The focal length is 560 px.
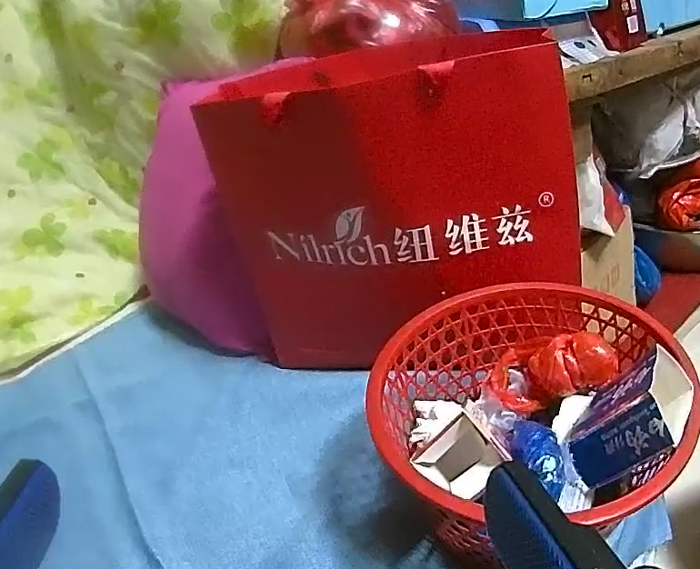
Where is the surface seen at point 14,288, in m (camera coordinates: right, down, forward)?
(-0.651, 0.002, 0.948)

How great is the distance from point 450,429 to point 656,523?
11.75 inches

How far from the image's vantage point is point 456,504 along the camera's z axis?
0.29m

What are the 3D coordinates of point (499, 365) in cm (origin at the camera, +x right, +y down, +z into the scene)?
(12.8, 6.7, 45.9)

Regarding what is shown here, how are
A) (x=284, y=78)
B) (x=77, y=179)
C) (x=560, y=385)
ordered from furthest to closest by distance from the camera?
(x=77, y=179) → (x=284, y=78) → (x=560, y=385)

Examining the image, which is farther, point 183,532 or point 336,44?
point 336,44

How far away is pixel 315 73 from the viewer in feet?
1.79

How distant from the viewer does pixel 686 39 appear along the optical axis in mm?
848

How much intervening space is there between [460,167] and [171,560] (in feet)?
1.36

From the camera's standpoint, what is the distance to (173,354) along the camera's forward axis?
0.76 metres

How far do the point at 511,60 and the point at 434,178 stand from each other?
11.7 cm

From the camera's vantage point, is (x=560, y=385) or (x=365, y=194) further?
(x=365, y=194)

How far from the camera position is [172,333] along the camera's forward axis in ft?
2.68

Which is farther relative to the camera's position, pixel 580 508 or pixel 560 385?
pixel 560 385

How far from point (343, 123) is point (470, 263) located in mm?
168

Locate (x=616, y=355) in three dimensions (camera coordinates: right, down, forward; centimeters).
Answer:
(22.4, 5.6, 42.4)

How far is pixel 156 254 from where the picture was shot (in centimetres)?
75.5

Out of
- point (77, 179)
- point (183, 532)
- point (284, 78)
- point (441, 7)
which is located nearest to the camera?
point (183, 532)

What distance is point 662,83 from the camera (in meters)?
1.07

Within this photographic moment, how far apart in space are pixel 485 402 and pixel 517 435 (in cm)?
7.3

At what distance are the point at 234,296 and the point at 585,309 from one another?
0.41 m

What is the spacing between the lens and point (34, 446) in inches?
24.70

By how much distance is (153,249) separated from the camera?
2.496 ft
